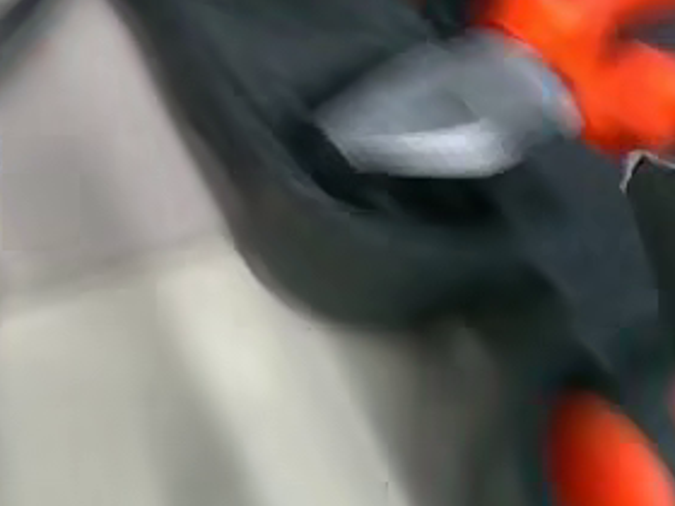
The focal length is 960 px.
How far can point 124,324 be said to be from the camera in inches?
6.18

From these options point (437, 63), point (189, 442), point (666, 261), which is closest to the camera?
point (666, 261)

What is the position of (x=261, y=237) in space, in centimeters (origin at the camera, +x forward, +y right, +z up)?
(16.4, -1.3, 0.3)

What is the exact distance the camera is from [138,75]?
0.627ft

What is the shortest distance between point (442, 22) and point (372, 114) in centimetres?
4.2

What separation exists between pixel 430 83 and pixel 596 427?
6.5 cm

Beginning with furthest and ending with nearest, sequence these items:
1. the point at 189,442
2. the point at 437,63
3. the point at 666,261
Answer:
the point at 437,63 → the point at 189,442 → the point at 666,261

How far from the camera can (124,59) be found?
0.632 ft

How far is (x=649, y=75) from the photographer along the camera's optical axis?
0.181 m

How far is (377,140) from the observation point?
0.159 meters

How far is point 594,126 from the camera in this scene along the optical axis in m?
0.178

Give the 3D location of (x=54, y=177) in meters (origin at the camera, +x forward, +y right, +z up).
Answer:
(0.170, -0.051, 0.014)

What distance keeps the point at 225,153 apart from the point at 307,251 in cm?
2.4

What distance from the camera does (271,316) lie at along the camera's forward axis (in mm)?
166

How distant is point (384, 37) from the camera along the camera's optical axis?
6.93 inches

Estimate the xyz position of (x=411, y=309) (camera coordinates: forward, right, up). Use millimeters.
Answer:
(161, 12, -9)

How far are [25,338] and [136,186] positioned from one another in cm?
3.8

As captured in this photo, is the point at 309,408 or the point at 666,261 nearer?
the point at 666,261

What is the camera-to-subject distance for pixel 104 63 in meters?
0.190

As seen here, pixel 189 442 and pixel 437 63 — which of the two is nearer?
pixel 189 442

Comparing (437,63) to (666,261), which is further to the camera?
(437,63)

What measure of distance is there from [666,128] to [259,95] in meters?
0.074
